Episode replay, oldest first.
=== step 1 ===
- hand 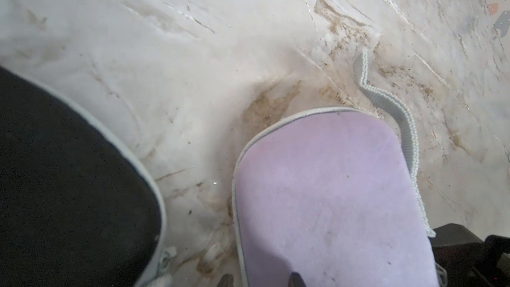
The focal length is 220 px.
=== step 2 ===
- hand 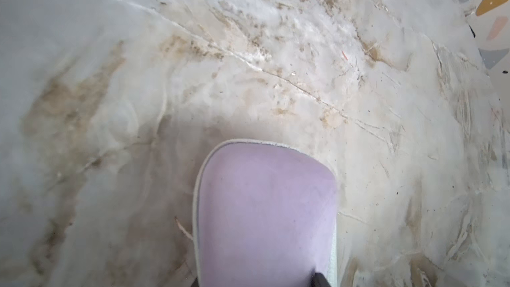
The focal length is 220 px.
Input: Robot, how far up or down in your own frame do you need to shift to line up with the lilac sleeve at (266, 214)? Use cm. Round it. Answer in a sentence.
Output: Nudge it 3 cm up.
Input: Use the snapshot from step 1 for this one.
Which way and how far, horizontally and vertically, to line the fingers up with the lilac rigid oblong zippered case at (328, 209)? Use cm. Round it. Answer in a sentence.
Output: Shift 3 cm to the right and 3 cm up.
